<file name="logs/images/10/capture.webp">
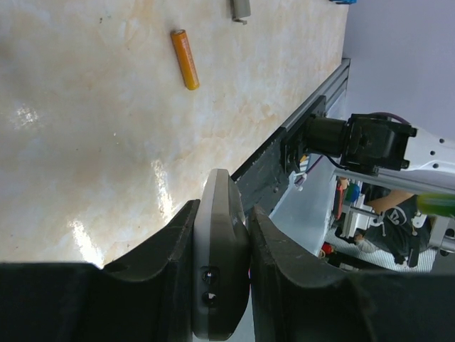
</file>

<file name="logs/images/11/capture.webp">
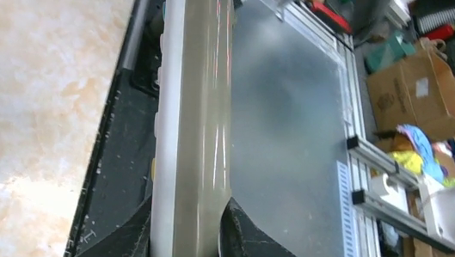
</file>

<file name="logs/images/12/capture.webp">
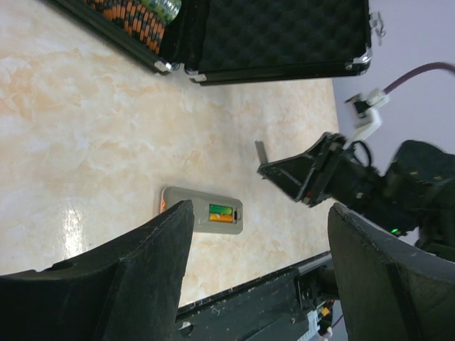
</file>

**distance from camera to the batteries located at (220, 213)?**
approximately 39.8 cm

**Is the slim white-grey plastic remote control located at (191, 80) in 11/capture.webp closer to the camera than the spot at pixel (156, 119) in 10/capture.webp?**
yes

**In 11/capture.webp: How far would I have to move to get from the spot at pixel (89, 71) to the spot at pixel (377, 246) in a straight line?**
approximately 62.4 cm

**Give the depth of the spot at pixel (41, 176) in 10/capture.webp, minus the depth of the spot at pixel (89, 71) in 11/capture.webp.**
-28.9 cm

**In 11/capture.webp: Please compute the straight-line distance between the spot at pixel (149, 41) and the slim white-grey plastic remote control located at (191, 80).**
approximately 43.6 cm

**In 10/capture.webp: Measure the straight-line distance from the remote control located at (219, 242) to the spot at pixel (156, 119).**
approximately 13.8 cm

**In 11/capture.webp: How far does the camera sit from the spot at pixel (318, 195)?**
approximately 67.5 cm

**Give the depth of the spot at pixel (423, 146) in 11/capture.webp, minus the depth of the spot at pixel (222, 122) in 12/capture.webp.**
223.2 cm

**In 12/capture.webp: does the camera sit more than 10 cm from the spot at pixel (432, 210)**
yes

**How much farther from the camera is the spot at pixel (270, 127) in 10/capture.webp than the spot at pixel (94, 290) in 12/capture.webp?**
34.3 cm

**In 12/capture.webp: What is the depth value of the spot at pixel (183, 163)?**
approximately 39.1 cm

